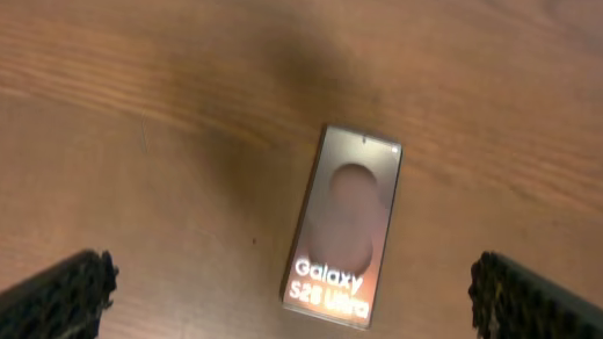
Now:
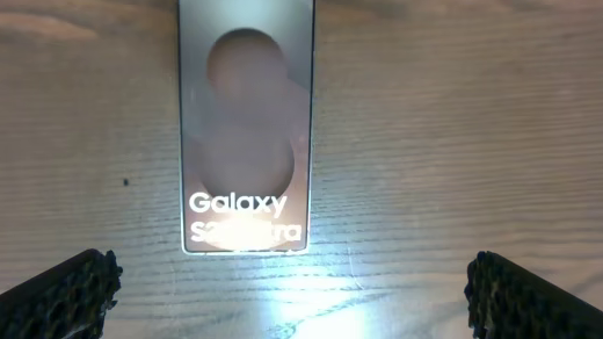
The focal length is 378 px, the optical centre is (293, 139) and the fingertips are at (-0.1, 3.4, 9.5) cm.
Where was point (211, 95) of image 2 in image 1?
[328, 198]
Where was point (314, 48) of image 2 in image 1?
[397, 185]
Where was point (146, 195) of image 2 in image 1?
[265, 255]
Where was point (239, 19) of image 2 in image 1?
[355, 157]
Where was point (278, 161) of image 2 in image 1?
[361, 252]
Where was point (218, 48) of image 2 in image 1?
[339, 171]
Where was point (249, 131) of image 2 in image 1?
[346, 227]
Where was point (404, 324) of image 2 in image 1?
out of view
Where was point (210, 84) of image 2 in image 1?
[329, 191]
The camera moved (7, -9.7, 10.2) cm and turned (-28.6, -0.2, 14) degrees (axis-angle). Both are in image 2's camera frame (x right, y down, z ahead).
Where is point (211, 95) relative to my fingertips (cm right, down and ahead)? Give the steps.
Match in image 1: (328, 198)
Lens distortion: small
With the camera's turn undone = (328, 198) rotated by (28.6, 0.2, -14) degrees = (321, -6)
Parallax in x = 321 − 211 = 110 px
Pixels from centre = 321 − 293 = 28 px
Depth = (focal length × move right − pixels from centre × move ahead) ÷ parallax = (378 × 7 − 28 × 10.2) ÷ 110 = (2646 − 285.6) ÷ 110 = 2360.4 ÷ 110 = 21.5 cm
Right of the camera = (x − centre x) × depth ÷ focal length = (211 − 293) × 21.5 ÷ 378 = -4.7 cm
Down from the camera = (y − centre y) × depth ÷ focal length = (95 − 139) × 21.5 ÷ 378 = -2.5 cm
From the fingertips = (right, down, depth) − fingertips = (-4.7, -2.5, 21.5) − (-0.1, 3.4, 9.5) = (-4.6, -5.9, 12.0) cm
Would the fingertips close on that exact spot? no
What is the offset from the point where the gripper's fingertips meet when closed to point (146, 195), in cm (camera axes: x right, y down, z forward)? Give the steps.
Match in image 1: (265, 255)
Lens distortion: small
With the camera's turn undone = (265, 255) rotated by (28.6, 0.2, -14) degrees = (272, 67)
Parallax in y = 67 − 195 = -128 px
Pixels from centre = 67 − 139 = -72 px
Depth = (focal length × move down − pixels from centre × move ahead) ÷ parallax = (378 × (-9.7) − (-72) × 10.2) ÷ (-128) = (-3666.6 − (-734.4)) ÷ (-128) = -2932.2 ÷ (-128) = 22.9 cm
Right of the camera = (x − centre x) × depth ÷ focal length = (146 − 293) × 22.9 ÷ 378 = -8.9 cm
Down from the camera = (y − centre y) × depth ÷ focal length = (195 − 139) × 22.9 ÷ 378 = 3.4 cm
From the fingertips = (right, down, depth) − fingertips = (-8.9, 3.4, 22.9) − (-0.1, 3.4, 9.5) = (-8.8, 0.0, 13.4) cm
Would the fingertips close on that exact spot? no
